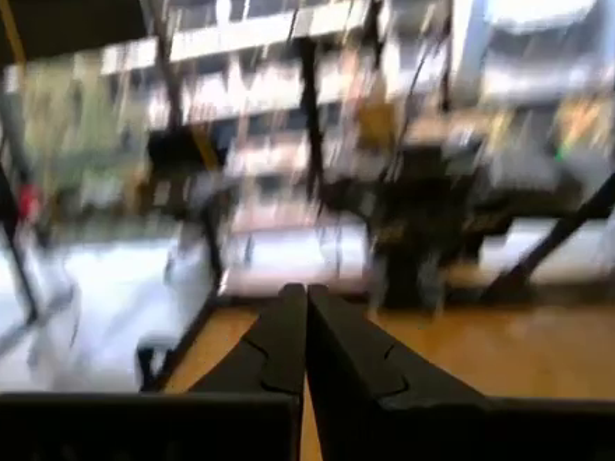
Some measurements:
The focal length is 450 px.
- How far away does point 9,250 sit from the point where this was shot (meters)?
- About 2.708 m from the camera.
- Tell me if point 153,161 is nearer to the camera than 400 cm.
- Yes.
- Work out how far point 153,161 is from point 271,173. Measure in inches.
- Just about 34.2 in.
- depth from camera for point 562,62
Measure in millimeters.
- Around 2505 mm.
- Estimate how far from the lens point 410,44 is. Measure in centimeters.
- It's about 245.0 cm away.
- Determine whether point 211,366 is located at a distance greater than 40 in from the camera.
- No.
